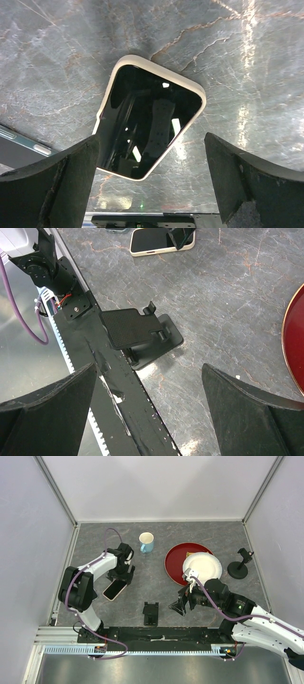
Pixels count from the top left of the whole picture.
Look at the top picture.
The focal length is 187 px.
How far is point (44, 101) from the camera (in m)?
0.17
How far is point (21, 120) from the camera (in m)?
0.20
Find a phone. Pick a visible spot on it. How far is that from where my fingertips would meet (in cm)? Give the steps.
Where the fingertips would meet: at (152, 138), depth ≈ 14.9 cm
Phone: at (149, 121), depth ≈ 16.5 cm
Ahead = object depth - fingertip depth = 16.5 - 14.9 = 1.6 cm
Right of the fingertips ≈ -0.3 cm
Down from the fingertips ≈ -1.3 cm
Straight-line distance = √(ahead² + right² + down²) = √(1.6² + (-0.3)² + (-1.3)²) = 2.1 cm
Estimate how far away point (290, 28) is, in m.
0.11
